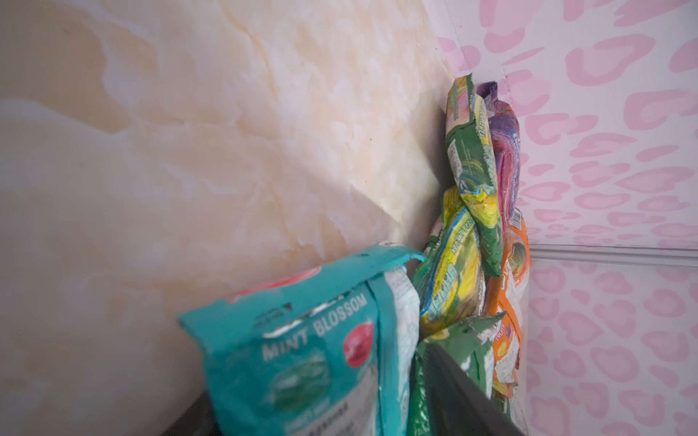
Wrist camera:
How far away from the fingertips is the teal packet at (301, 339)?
3.5 centimetres, roughly.

